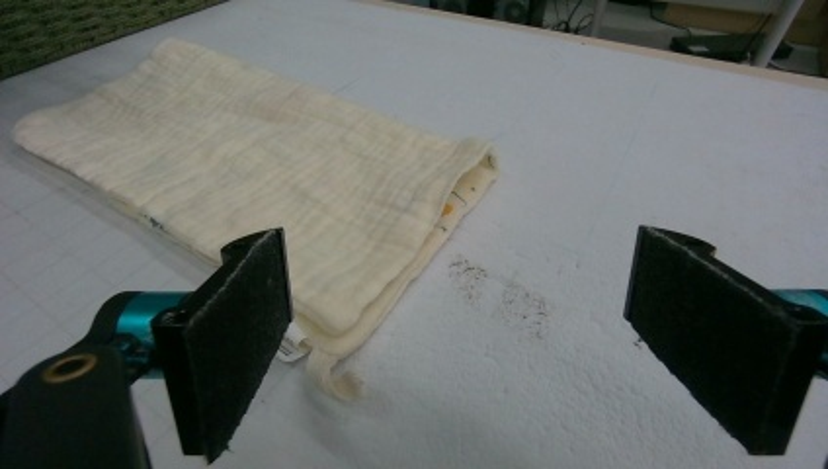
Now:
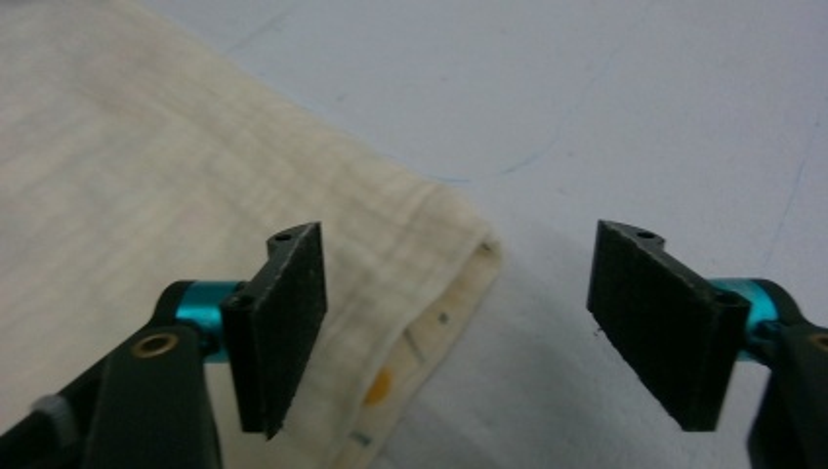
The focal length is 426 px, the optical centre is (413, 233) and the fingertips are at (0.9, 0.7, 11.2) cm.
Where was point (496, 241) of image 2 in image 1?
[495, 156]
